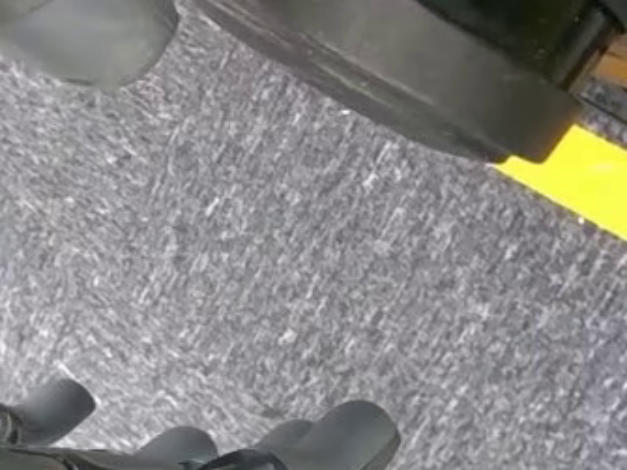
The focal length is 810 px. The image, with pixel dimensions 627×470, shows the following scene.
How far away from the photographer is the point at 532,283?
2.200ft

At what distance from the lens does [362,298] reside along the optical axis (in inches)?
28.61

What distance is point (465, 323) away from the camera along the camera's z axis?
69.2 centimetres

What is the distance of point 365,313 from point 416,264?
63 mm

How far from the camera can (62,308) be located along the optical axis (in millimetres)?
866

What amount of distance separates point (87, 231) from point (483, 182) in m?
0.416

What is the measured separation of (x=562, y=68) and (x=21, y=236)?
2.657 ft

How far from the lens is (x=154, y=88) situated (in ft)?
2.673

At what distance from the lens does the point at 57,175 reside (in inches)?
34.19

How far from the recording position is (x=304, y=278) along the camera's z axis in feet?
2.459

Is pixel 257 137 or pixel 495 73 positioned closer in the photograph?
pixel 495 73

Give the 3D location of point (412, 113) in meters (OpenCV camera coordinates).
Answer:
(0.019, -0.025, 0.171)

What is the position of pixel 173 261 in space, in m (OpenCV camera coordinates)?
(-0.143, 0.026, 0.806)

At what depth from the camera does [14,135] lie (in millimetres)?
895

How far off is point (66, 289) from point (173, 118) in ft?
0.747

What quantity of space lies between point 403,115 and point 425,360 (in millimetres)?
553

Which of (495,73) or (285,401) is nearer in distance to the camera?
(495,73)

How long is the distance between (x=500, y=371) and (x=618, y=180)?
6.79 inches

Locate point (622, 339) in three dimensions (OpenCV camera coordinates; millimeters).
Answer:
(225, 78, 646)

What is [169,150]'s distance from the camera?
808 mm
